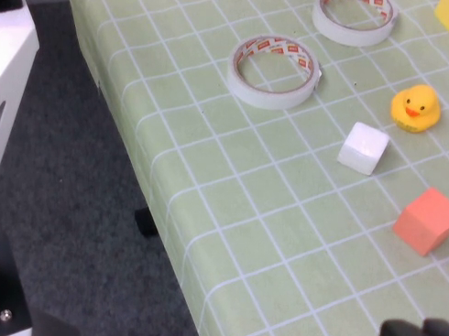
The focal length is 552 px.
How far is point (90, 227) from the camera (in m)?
1.258
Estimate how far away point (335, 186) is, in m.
0.516
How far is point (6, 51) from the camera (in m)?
0.533
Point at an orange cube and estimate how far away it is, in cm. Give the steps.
Position in the image: (428, 219)
Edges: (408, 243), (447, 197)
Size in the image = √((447 − 408)² + (243 − 197)²) = 60 px
Real size ≈ 5.0 cm
Distance = focal length × real size / size in the image = 552 × 5.0 / 60 = 46.0 cm
